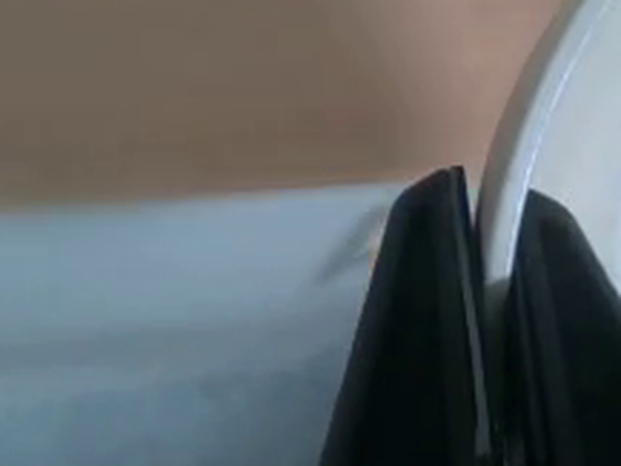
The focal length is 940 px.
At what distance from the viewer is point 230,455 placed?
0.972m

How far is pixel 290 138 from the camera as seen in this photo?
290mm

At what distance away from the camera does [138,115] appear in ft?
0.929

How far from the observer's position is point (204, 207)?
29.1cm

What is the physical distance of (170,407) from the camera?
38.33 inches

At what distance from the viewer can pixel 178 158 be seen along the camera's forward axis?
0.283 metres

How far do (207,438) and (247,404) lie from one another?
54 millimetres

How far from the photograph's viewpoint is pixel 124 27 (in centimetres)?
28.8

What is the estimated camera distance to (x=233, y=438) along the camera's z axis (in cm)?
97.7

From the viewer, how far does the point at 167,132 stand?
28.4 cm

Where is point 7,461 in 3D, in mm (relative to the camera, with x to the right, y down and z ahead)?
(-291, 223, 932)

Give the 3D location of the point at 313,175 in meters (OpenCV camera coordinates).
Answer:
(0.002, -0.018, 0.290)

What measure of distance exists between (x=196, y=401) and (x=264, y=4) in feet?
2.404

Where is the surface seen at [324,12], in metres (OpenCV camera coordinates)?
(0.005, -0.070, 0.300)

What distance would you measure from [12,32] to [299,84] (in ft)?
0.276
